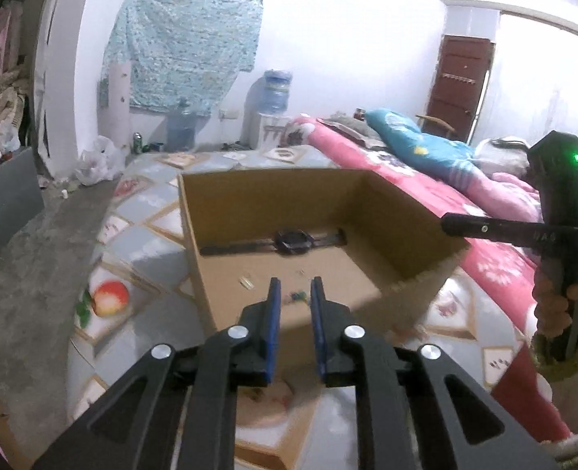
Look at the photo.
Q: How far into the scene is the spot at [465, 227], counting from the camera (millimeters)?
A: 166
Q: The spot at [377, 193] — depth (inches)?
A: 15.2
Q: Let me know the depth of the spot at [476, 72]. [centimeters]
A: 181.0
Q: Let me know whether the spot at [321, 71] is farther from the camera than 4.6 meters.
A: No.
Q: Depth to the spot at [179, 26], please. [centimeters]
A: 135.4
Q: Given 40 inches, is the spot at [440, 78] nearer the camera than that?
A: No.
